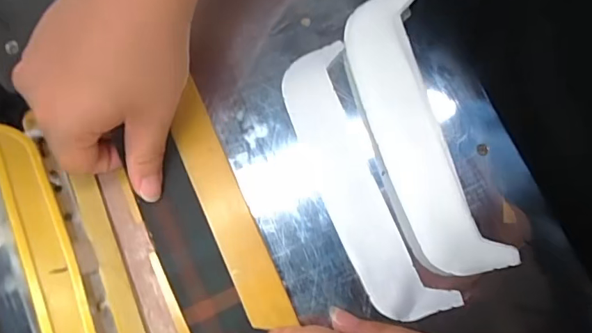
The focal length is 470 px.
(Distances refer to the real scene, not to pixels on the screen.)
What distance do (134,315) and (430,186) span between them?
0.669 feet

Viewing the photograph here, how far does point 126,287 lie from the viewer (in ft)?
0.940

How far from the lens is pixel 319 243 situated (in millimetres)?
308

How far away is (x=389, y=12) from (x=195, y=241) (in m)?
0.206

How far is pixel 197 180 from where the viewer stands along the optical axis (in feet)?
1.024

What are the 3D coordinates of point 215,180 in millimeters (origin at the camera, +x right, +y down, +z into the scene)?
(-54, 10, 313)

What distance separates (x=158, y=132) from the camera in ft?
0.938

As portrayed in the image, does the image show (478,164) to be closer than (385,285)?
No

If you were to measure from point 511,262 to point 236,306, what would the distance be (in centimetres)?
17.3

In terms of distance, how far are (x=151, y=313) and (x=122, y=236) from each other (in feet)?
0.172

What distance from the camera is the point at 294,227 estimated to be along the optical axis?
0.309 metres

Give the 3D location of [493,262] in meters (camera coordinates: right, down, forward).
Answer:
(0.123, 0.059, 0.285)

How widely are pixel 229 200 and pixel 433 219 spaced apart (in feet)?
0.441

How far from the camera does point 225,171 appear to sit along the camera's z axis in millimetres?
315

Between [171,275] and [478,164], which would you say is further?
[478,164]

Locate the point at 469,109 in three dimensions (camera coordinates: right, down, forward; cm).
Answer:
(12.3, -4.0, 33.1)

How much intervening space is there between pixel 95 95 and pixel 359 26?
179 millimetres

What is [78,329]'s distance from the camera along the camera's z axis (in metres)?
0.264

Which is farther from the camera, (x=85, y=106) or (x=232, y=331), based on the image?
(x=232, y=331)

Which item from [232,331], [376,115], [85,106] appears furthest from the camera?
[376,115]

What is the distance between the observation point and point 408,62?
324 mm

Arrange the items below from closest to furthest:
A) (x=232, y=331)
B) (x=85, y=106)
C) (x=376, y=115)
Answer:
(x=85, y=106)
(x=232, y=331)
(x=376, y=115)

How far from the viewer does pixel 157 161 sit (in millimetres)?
297
